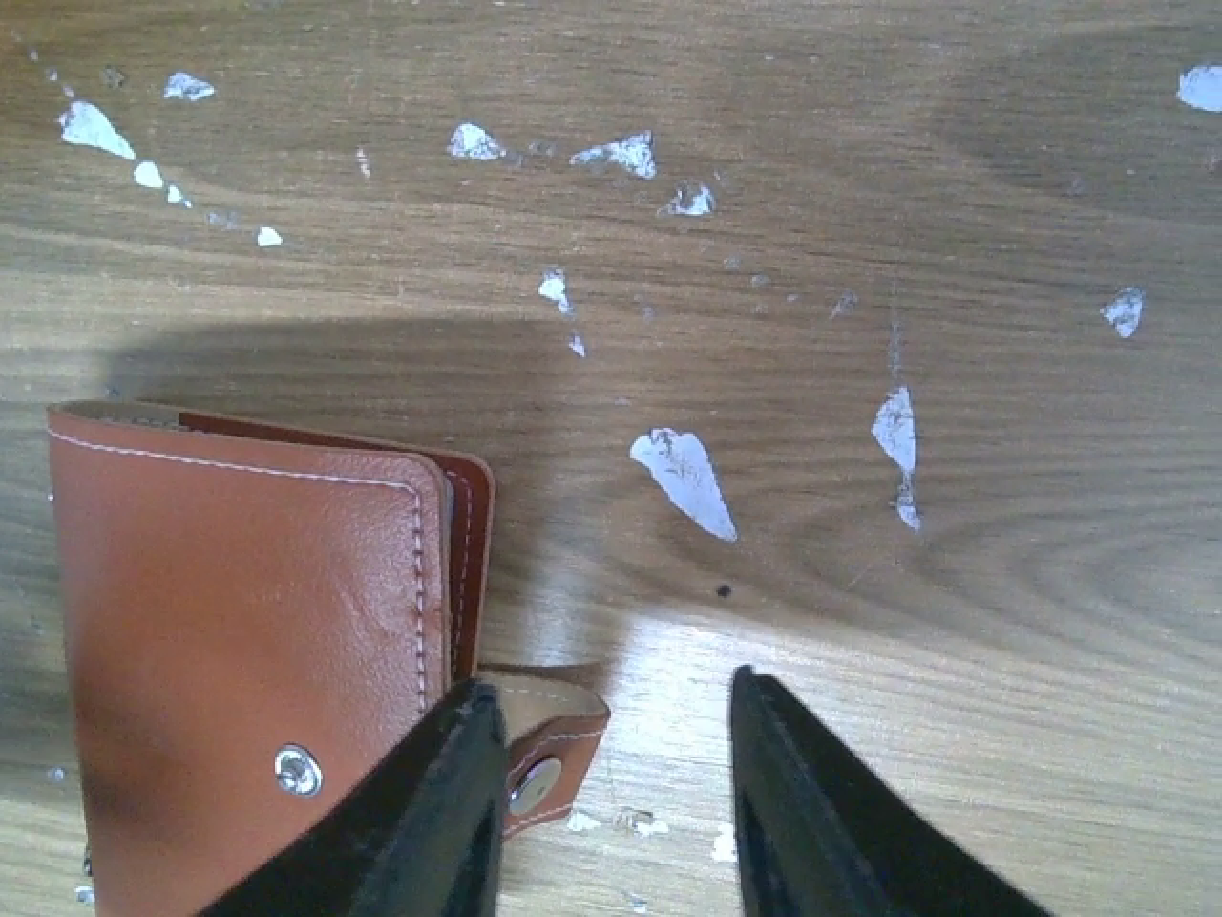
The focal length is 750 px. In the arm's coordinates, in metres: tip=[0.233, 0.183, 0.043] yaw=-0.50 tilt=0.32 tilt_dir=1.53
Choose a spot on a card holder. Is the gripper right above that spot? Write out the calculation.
Card holder: at (273, 583)
Going straight down, the gripper lands at: (646, 617)
Error right in the picture ≈ -0.051 m
Error up in the picture ≈ 0.013 m
Picture right, in the arm's axes = (cos(yaw), sin(yaw)) = (cos(-0.50), sin(-0.50)) = (0.878, -0.479)
Picture up, in the arm's axes = (-sin(yaw), cos(yaw)) = (0.479, 0.878)
Move = error right × picture right + error up × picture up = -0.051 × (0.878, -0.479) + 0.013 × (0.479, 0.878) = (-0.039, 0.036) m
Goal = tip + move = (0.233, 0.183) + (-0.039, 0.036) = (0.194, 0.219) m
Distance to move = √((-0.039)² + 0.036²) = 0.053 m
Lined up (within 0.02 m)? 0.053 ≥ 0.02, so no
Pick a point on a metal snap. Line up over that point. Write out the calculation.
Metal snap: at (541, 778)
Going straight down, the gripper lands at: (646, 617)
Error right in the picture ≈ -0.016 m
Error up in the picture ≈ -0.023 m
Picture right, in the arm's axes = (cos(yaw), sin(yaw)) = (cos(-0.50), sin(-0.50)) = (0.878, -0.479)
Picture up, in the arm's axes = (-sin(yaw), cos(yaw)) = (0.479, 0.878)
Move = error right × picture right + error up × picture up = -0.016 × (0.878, -0.479) + (-0.023) × (0.479, 0.878) = (-0.025, -0.013) m
Goal = tip + move = (0.233, 0.183) + (-0.025, -0.013) = (0.208, 0.170) m
Distance to move = √((-0.025)² + (-0.013)²) = 0.028 m
Lined up already (within 0.02 m)? 0.028 ≥ 0.02, so no
